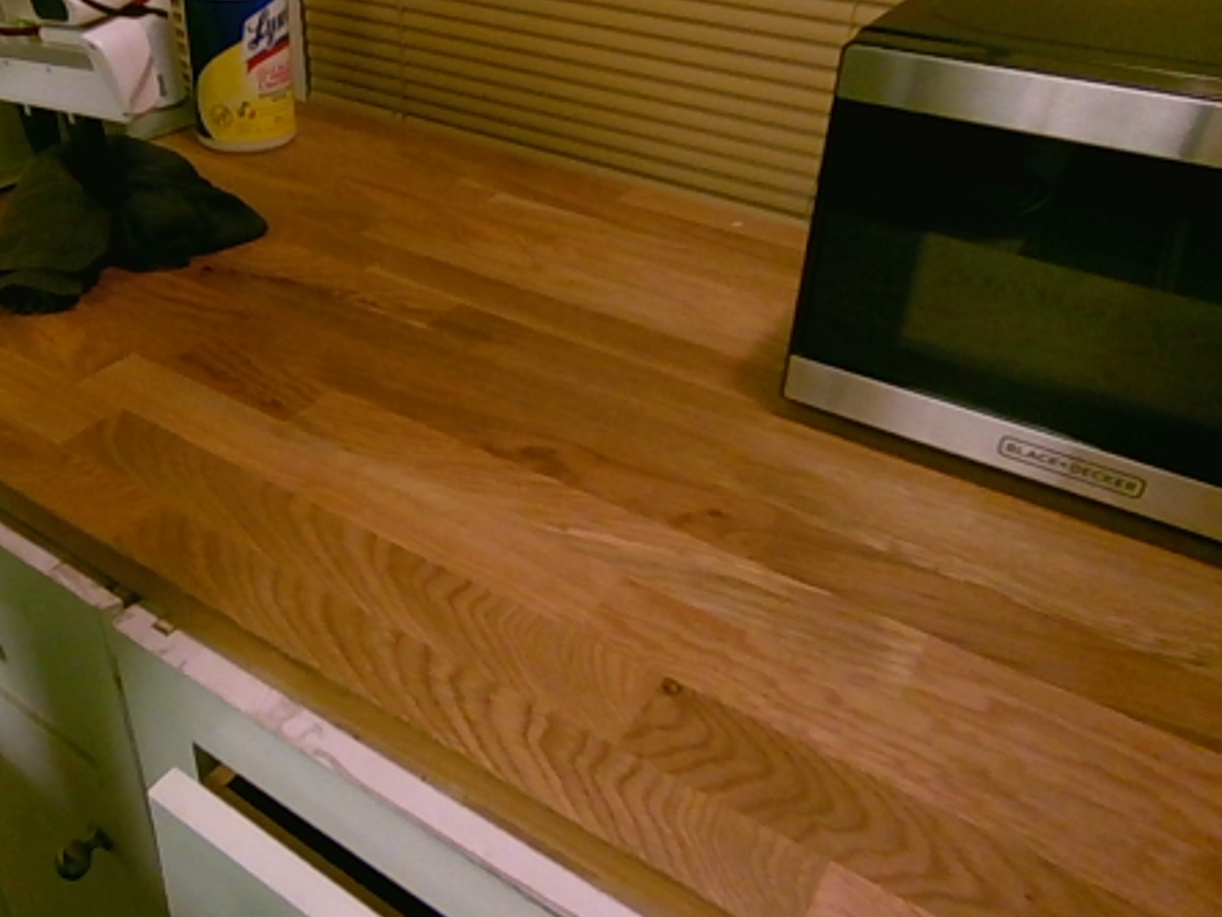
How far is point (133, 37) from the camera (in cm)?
80.7
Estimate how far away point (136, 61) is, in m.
0.810
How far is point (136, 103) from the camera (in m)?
0.816
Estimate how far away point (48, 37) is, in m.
0.800
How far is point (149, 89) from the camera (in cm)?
82.6
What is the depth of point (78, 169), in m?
0.889
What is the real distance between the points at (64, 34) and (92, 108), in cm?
6.1
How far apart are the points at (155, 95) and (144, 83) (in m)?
0.014
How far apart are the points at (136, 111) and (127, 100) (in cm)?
1.2
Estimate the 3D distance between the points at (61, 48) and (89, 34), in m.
0.047
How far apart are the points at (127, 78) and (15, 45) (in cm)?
10.8
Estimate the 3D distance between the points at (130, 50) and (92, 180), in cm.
13.9
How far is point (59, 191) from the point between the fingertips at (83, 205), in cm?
2.3
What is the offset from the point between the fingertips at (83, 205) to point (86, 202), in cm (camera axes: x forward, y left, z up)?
-2.1, -0.9, -0.1
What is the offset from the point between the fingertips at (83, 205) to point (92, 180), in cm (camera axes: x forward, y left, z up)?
-2.8, -1.6, 1.7
